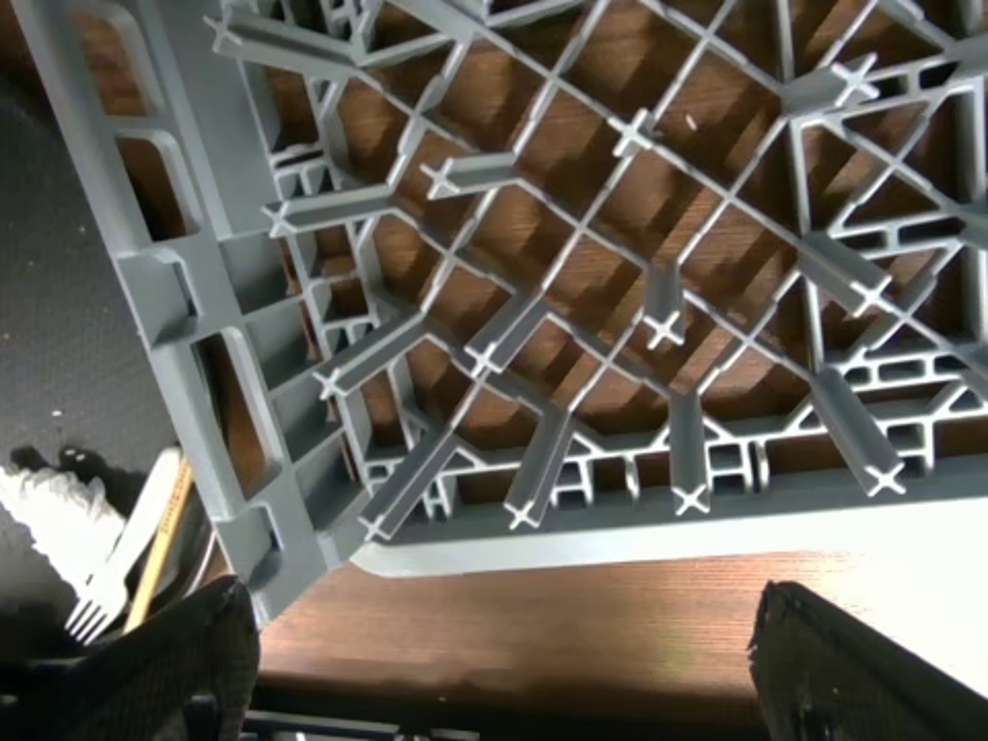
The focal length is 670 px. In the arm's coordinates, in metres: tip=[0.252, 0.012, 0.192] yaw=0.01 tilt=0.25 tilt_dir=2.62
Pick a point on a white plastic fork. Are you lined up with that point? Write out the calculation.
White plastic fork: at (97, 608)
Where the gripper would land: (613, 312)
Error right in the picture ~ -0.306 m
Error up in the picture ~ -0.202 m
Picture right, in the arm's axes = (cos(yaw), sin(yaw)) = (cos(0.01), sin(0.01)) = (1.000, 0.010)
Picture up, in the arm's axes = (-sin(yaw), cos(yaw)) = (-0.010, 1.000)
Move = error right * picture right + error up * picture up = -0.306 * (1.000, 0.010) + (-0.202) * (-0.010, 1.000) = (-0.304, -0.205) m
Goal = tip + move = (0.252, 0.012) + (-0.304, -0.205) = (-0.052, -0.193) m
Length of the move = sqrt((-0.304)**2 + (-0.205)**2) = 0.367 m
Lined up (within 0.02 m)? 0.367 >= 0.02, so no
